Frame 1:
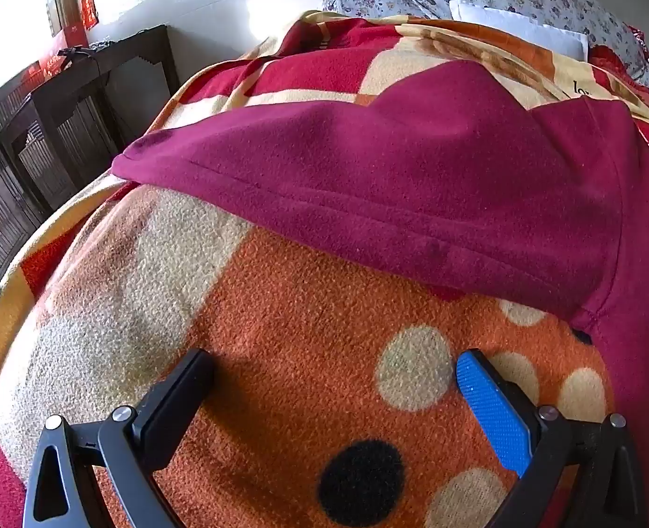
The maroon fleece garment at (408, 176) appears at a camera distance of 0.120 meters.
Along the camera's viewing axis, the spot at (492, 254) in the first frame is 0.097 meters out.
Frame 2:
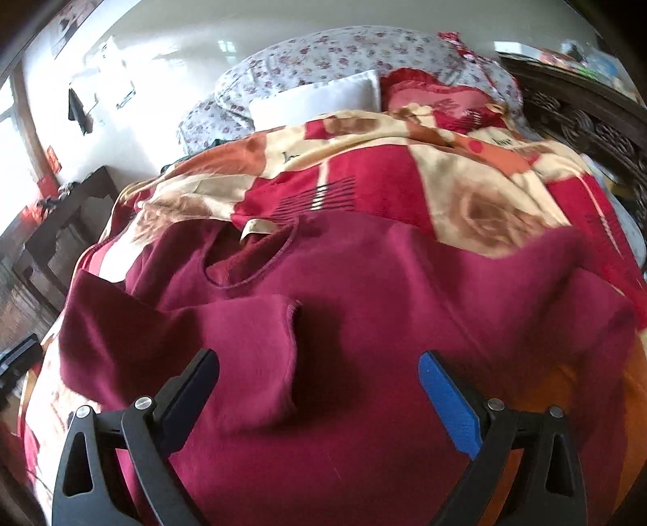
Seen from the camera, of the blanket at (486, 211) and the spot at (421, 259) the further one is the blanket at (486, 211).
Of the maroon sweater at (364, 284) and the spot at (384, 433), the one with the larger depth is the maroon sweater at (364, 284).
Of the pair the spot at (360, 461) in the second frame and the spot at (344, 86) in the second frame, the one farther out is the spot at (344, 86) in the second frame.
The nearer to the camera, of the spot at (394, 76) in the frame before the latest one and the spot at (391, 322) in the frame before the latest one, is the spot at (391, 322) in the frame before the latest one.
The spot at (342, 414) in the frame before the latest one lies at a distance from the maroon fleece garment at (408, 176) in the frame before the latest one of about 0.101 meters.
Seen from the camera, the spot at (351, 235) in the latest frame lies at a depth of 0.207 meters.
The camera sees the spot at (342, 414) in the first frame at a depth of 0.089 meters.
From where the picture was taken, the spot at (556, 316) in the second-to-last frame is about 0.100 meters away.
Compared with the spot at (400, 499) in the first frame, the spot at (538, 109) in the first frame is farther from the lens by 0.072 meters.
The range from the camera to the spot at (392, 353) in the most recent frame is 0.123 meters.
